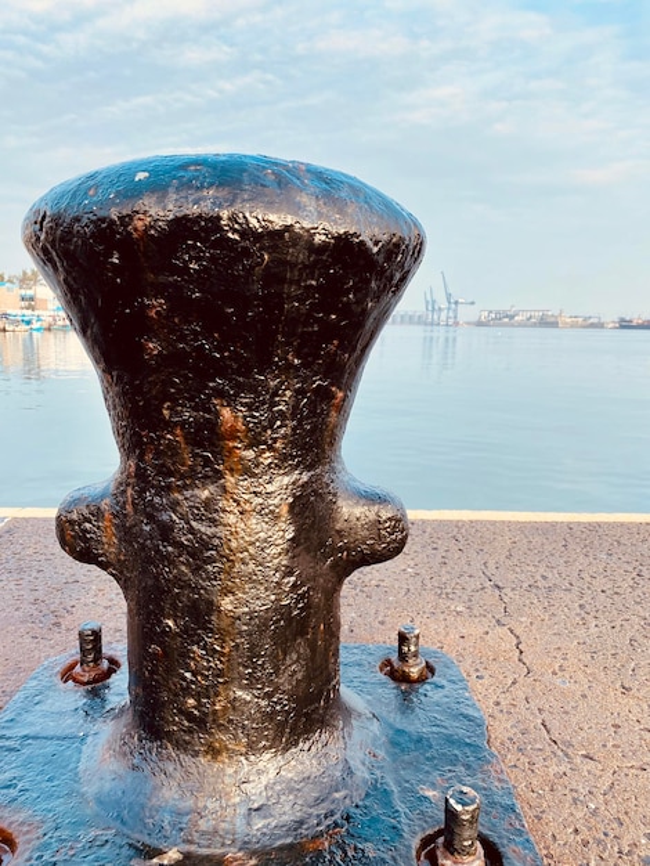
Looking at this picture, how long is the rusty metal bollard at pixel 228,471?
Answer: 0.614 m
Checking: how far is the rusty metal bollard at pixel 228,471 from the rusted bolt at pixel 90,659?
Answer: 0.390 m
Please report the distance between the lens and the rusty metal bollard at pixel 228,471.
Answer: 0.914 m
